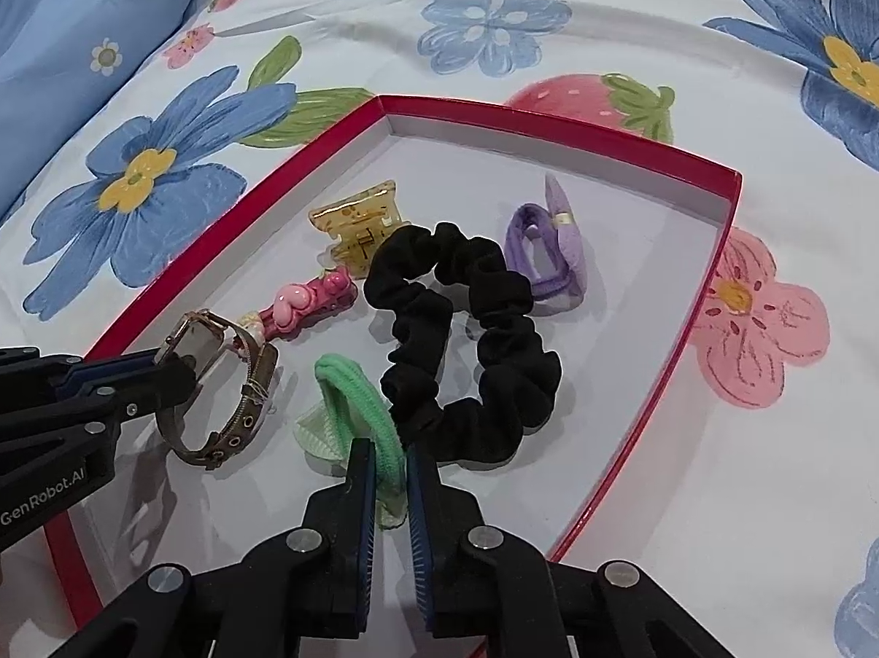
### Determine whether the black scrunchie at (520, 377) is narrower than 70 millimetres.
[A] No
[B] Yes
[B] Yes

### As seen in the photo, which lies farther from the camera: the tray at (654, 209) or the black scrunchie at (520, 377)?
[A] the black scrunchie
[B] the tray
[B] the tray

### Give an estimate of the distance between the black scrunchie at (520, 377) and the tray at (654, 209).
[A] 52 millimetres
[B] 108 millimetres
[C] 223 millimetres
[B] 108 millimetres

